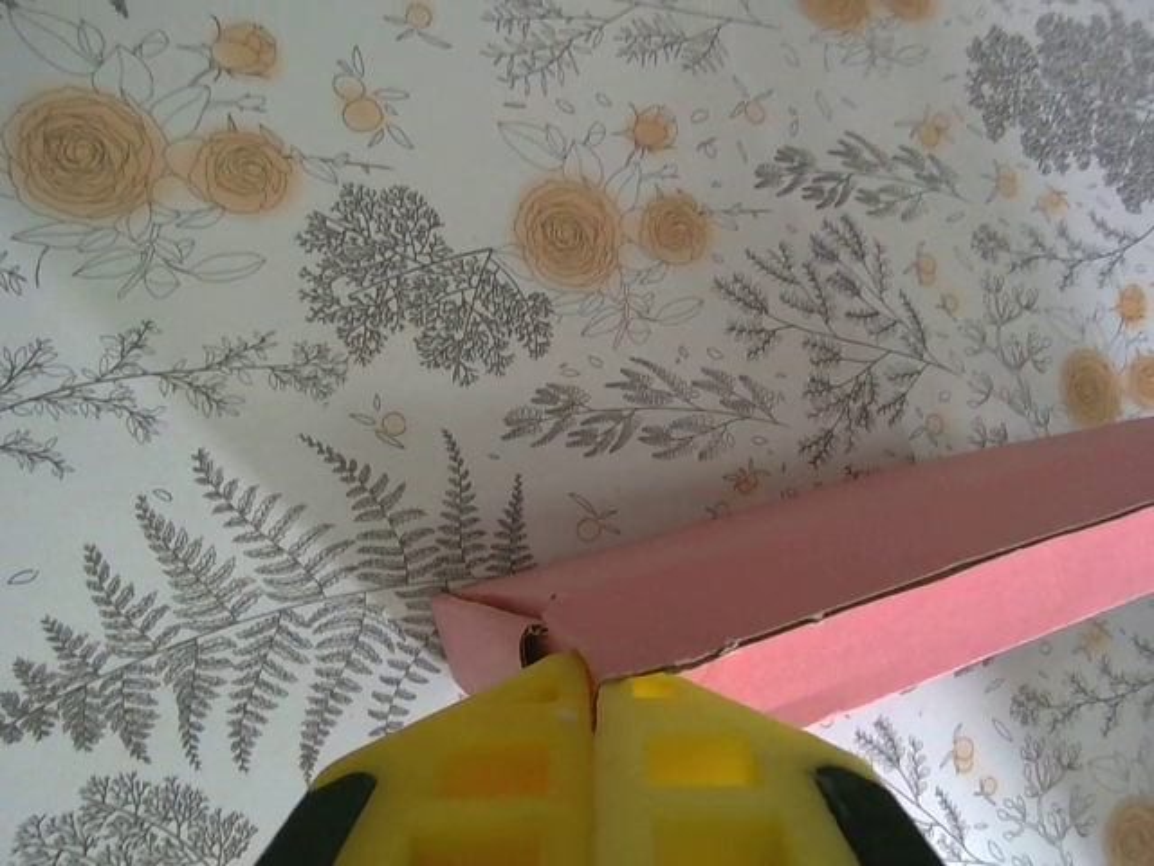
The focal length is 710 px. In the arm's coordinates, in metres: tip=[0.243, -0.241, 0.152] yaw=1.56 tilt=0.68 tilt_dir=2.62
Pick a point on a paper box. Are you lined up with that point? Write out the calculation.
Paper box: pixel (812, 605)
Going straight down, the gripper lands at: (444, 602)
Offset right in the picture: about 0.035 m
Offset up in the picture: about 0.009 m
Picture right, in the arm's axes = (cos(yaw), sin(yaw)) = (cos(1.56), sin(1.56)) = (0.011, 1.000)
Picture up, in the arm's axes = (-sin(yaw), cos(yaw)) = (-1.000, 0.011)
Move = offset right * picture right + offset up * picture up = 0.035 * (0.011, 1.000) + 0.009 * (-1.000, 0.011) = (-0.009, 0.035) m
Goal = tip + move = (0.243, -0.241) + (-0.009, 0.035) = (0.234, -0.206) m
Length of the move = sqrt((-0.009)^2 + 0.035^2) = 0.036 m
Lined up (within 0.02 m)? 0.036 >= 0.02, so no
